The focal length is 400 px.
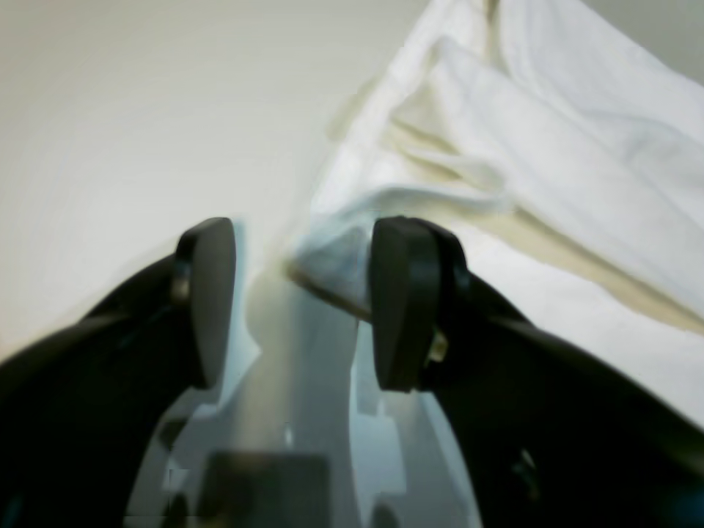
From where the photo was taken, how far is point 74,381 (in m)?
0.056

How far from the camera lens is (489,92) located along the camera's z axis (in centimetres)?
14.7

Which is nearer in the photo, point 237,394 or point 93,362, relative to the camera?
point 93,362

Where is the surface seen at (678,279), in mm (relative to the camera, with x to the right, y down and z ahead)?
(119, 6, 155)

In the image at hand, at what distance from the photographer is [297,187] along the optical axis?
12.9 cm

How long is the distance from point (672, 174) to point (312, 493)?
0.622 ft

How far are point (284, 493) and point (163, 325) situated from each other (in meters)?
0.062

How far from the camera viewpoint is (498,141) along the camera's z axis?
144 millimetres

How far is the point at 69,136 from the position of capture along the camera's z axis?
4.16 inches

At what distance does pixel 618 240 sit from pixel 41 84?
0.636 feet

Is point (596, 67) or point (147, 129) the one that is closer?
point (147, 129)

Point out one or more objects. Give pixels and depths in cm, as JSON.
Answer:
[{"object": "t-shirt", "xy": [575, 184], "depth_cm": 15.1}]

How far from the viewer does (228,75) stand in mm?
129

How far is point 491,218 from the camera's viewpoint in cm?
14.7

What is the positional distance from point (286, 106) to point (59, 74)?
68 millimetres

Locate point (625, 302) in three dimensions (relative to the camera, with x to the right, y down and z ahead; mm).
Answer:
(101, 14, 156)

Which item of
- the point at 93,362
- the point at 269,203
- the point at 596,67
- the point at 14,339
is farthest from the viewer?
the point at 596,67

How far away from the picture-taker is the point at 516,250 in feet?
0.493
